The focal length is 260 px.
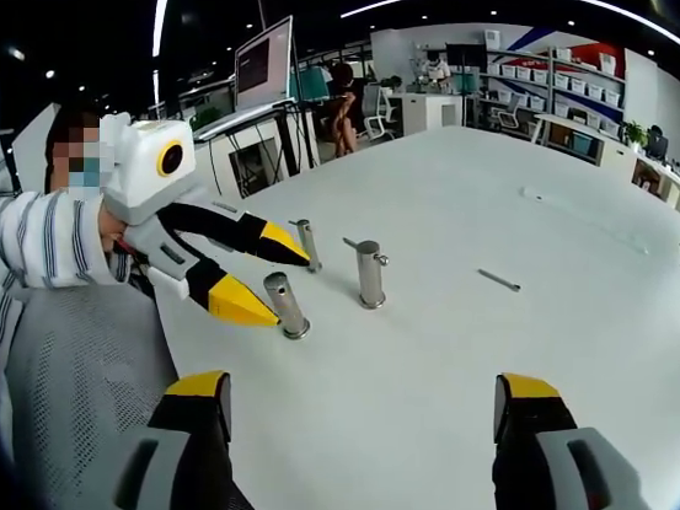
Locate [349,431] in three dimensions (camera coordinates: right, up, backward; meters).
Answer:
(0.006, -0.124, -0.153)

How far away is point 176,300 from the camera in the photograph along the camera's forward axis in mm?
292

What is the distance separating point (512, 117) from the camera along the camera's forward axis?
10.111ft

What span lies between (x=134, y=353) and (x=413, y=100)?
3.61 metres

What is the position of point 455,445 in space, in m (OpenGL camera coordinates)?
(0.078, -0.129, -0.129)

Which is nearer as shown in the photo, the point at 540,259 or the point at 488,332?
the point at 488,332

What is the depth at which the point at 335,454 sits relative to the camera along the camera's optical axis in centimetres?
14.0

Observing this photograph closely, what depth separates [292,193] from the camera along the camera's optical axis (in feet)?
1.64

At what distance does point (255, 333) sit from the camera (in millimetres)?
237

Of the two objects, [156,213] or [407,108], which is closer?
[156,213]

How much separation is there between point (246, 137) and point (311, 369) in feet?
6.32

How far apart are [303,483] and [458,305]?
0.20 meters

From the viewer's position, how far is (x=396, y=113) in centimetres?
321.6

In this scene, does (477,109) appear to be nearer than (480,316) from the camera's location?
No

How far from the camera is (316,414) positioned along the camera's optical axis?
0.17 m

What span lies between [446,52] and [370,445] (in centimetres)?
443.3

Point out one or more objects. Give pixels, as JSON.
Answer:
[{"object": "grey mesh chair", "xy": [89, 369]}]

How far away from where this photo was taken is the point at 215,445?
65 mm
